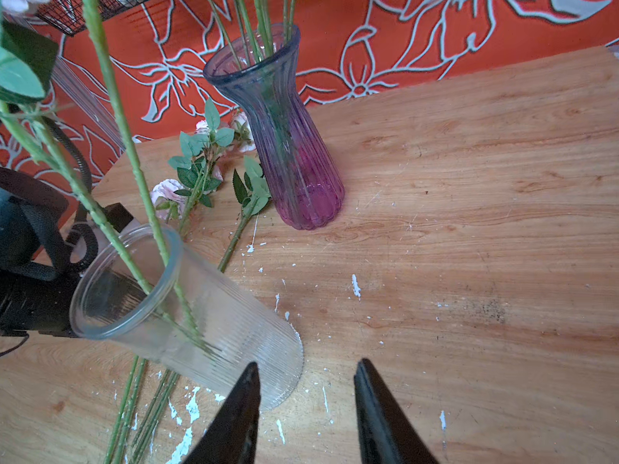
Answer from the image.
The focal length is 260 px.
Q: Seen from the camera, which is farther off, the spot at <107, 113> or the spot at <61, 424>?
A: spot at <107, 113>
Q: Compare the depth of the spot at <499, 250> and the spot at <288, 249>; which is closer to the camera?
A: spot at <499, 250>
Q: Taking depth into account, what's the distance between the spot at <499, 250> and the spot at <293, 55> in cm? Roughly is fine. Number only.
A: 29
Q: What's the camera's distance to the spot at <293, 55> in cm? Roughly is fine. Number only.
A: 23
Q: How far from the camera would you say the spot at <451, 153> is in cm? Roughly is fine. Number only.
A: 39
